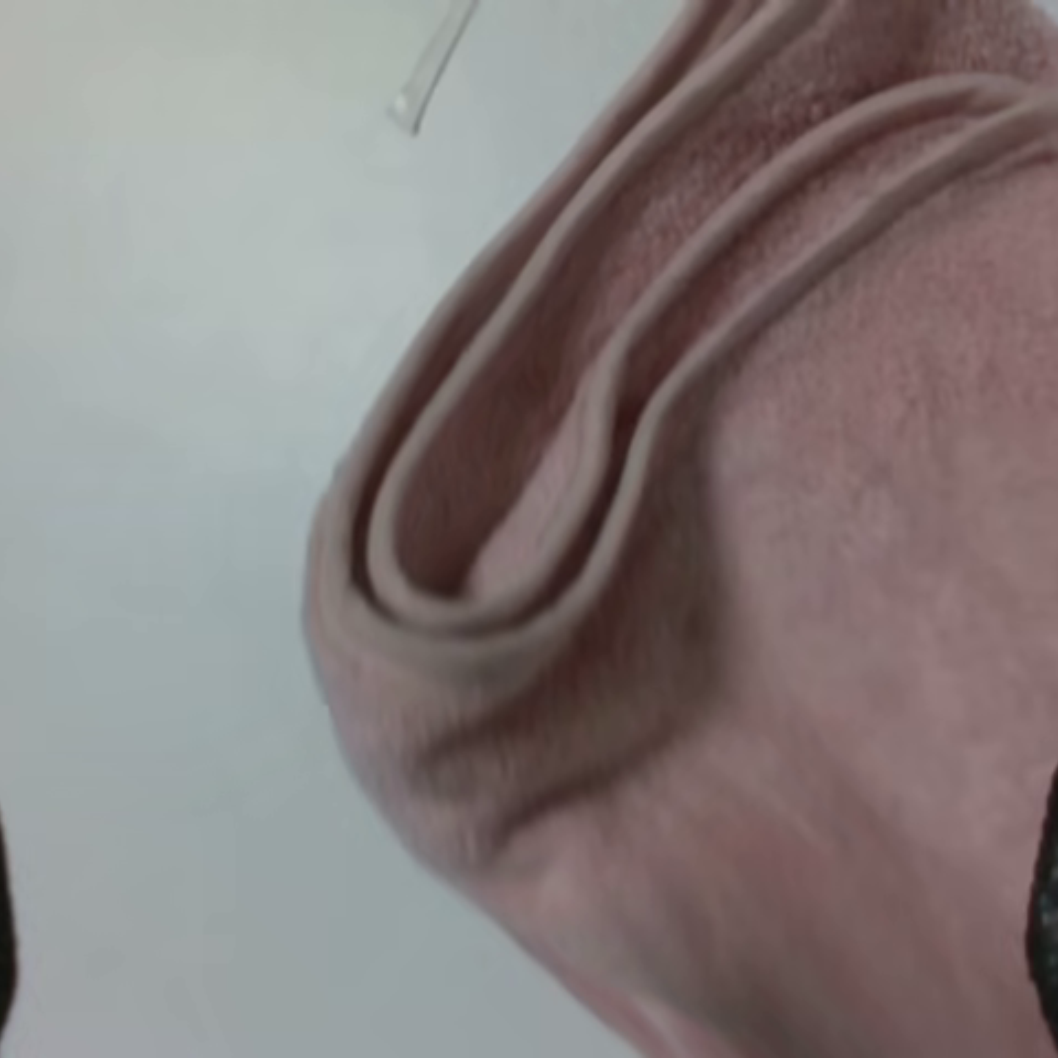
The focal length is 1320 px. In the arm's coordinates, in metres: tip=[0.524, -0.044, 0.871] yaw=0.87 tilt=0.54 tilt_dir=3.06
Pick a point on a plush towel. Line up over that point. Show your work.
Plush towel: at (741, 560)
Where the gripper would land: (731, 726)
Offset right in the picture ≈ 0.003 m
Offset up in the picture ≈ 0.031 m
Picture right, in the arm's axes = (cos(yaw), sin(yaw)) = (cos(0.87), sin(0.87)) = (0.645, 0.764)
Picture up, in the arm's axes = (-sin(yaw), cos(yaw)) = (-0.764, 0.645)
Move = offset right · picture right + offset up · picture up = 0.003 · (0.645, 0.764) + 0.031 · (-0.764, 0.645) = (-0.022, 0.022) m
Goal = tip + move = (0.524, -0.044) + (-0.022, 0.022) = (0.502, -0.022) m
Length of the move = √((-0.022)² + 0.022²) = 0.031 m
Already lined up (within 0.02 m)? 0.031 ≥ 0.02, so no
